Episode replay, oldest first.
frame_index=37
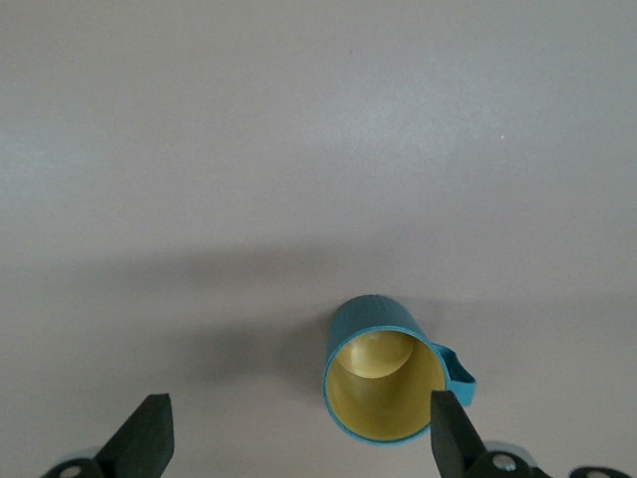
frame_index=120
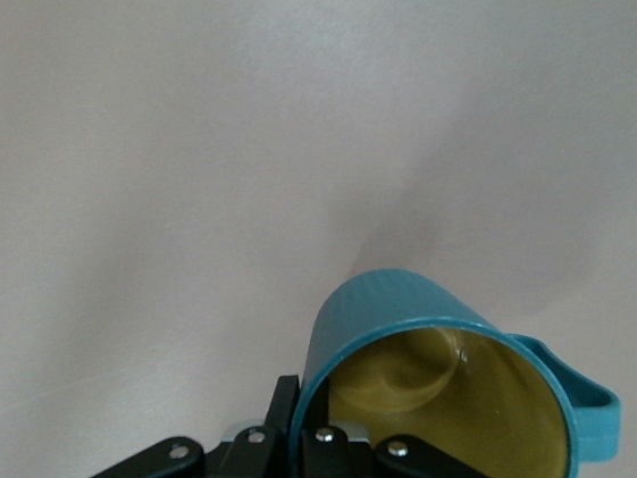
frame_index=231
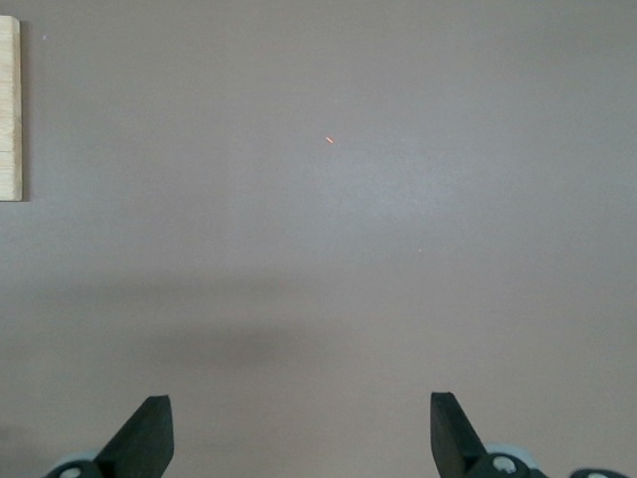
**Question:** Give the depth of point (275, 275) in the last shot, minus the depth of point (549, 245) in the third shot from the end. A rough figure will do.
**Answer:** 25 cm.

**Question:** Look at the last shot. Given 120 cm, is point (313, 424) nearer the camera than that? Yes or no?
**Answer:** Yes.

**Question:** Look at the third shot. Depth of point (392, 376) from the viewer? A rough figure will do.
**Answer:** 61 cm.

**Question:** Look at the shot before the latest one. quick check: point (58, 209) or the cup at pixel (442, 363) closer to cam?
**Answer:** The cup at pixel (442, 363).

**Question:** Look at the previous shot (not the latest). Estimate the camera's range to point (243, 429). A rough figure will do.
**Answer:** 12 cm.

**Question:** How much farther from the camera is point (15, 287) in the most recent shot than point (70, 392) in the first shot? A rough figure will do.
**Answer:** 21 cm.

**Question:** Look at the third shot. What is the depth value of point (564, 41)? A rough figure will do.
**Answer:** 59 cm.

